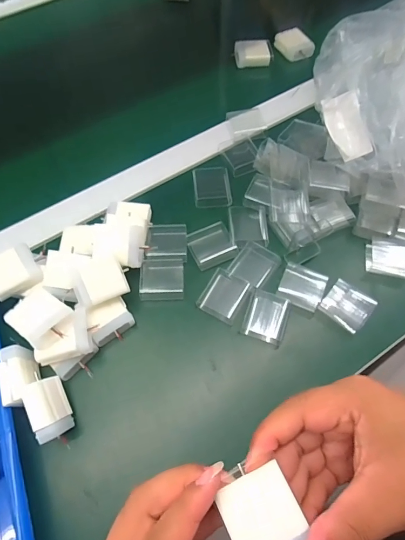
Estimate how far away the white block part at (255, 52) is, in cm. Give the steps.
Edge pixels: (233, 55), (273, 55)
Physical size ≈ 5.8 cm
Size in pixels = 273 − 233 = 40 px
Focal length ≈ 370 px
Depth = focal length × physical size / size in pixels = 370 × 5.8 / 40 = 53.6 cm
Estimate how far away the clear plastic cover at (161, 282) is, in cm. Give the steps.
Edge pixels: (139, 279), (183, 279)
Physical size ≈ 4.6 cm
Size in pixels = 183 − 139 = 44 px
Depth = focal length × physical size / size in pixels = 370 × 4.6 / 44 = 38.7 cm
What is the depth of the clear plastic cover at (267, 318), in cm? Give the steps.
Edge pixels: (275, 294), (259, 340)
Physical size ≈ 4.8 cm
Size in pixels = √((275 − 259)² + (340 − 294)²) = 49 px
Depth = focal length × physical size / size in pixels = 370 × 4.8 / 49 = 36.2 cm
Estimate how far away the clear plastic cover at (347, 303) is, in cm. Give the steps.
Edge pixels: (328, 292), (367, 320)
Physical size ≈ 4.8 cm
Size in pixels = √((367 − 328)² + (320 − 292)²) = 48 px
Depth = focal length × physical size / size in pixels = 370 × 4.8 / 48 = 37.0 cm
